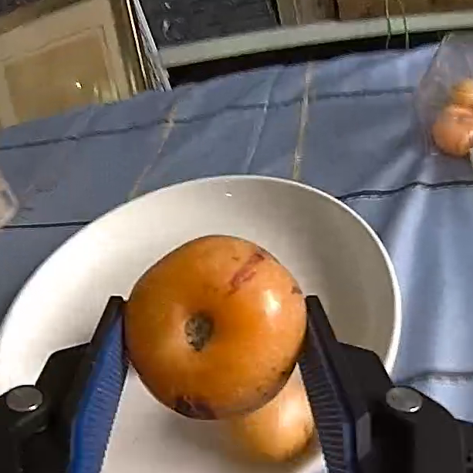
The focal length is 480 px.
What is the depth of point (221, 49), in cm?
134.6
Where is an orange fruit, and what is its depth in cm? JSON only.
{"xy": [214, 325], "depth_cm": 11.0}
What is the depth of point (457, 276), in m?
0.269
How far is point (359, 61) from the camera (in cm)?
52.1
